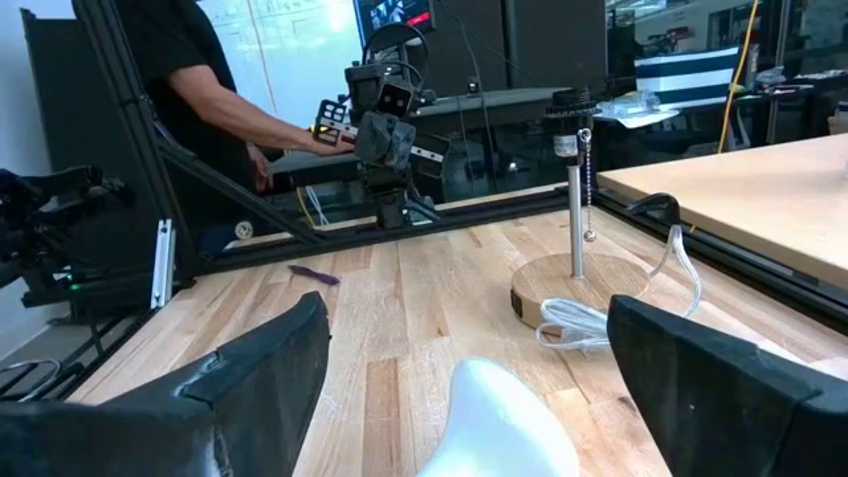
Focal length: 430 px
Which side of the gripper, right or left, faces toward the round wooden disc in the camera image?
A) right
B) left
A) right
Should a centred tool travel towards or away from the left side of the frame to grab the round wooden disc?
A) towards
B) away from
B) away from
